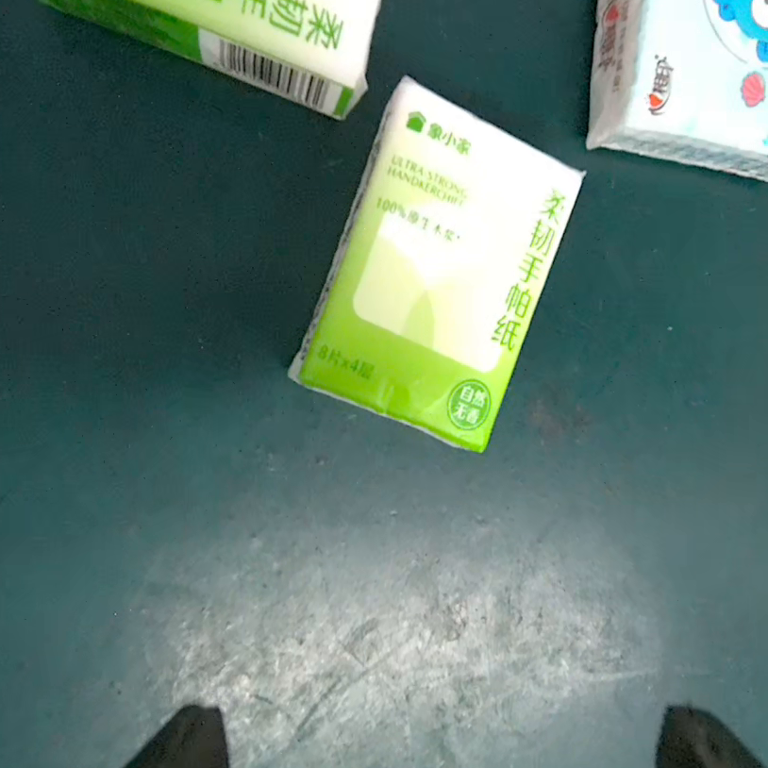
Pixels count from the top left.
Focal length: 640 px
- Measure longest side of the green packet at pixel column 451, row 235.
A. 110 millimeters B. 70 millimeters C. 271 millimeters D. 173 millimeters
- B
